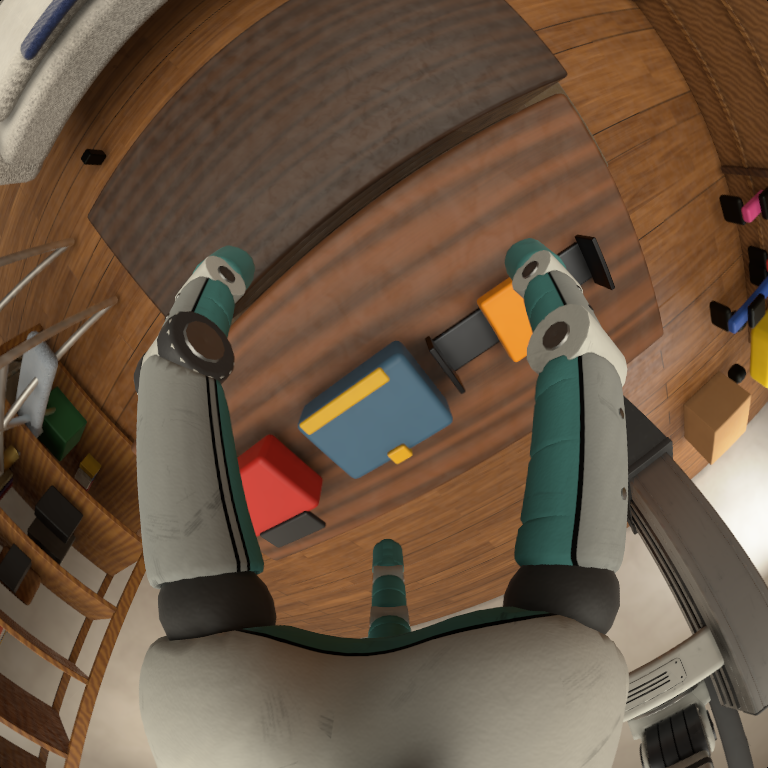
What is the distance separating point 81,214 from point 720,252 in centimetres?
340.3

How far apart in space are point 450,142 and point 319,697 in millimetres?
1096

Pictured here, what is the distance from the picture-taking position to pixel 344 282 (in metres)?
0.404

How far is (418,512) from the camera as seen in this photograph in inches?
71.65

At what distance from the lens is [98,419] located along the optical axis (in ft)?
4.622

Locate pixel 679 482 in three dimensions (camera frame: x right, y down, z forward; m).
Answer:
(0.520, 0.173, 0.390)

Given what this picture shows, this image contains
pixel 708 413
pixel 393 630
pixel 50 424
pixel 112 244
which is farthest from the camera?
pixel 708 413

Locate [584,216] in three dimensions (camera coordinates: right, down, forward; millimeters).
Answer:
(280, -234, 355)

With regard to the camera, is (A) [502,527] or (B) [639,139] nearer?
(B) [639,139]

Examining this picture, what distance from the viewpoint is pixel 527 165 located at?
0.328 metres

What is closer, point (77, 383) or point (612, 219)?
point (612, 219)

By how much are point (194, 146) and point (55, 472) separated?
5.416ft

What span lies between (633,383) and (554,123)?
1656 mm

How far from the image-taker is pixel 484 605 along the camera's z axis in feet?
8.268

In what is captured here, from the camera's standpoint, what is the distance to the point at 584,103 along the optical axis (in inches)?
31.81

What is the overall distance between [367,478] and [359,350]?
243 mm

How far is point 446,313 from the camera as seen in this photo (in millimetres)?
426

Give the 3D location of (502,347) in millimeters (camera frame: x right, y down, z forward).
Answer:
(171, -53, 450)

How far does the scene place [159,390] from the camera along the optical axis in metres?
0.048

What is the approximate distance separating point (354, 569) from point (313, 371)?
2175mm

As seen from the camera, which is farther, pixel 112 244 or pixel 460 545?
pixel 460 545

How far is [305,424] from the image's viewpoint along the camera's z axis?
0.424 meters

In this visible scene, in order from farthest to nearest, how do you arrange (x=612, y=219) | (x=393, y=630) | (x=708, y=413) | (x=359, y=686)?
1. (x=708, y=413)
2. (x=612, y=219)
3. (x=393, y=630)
4. (x=359, y=686)
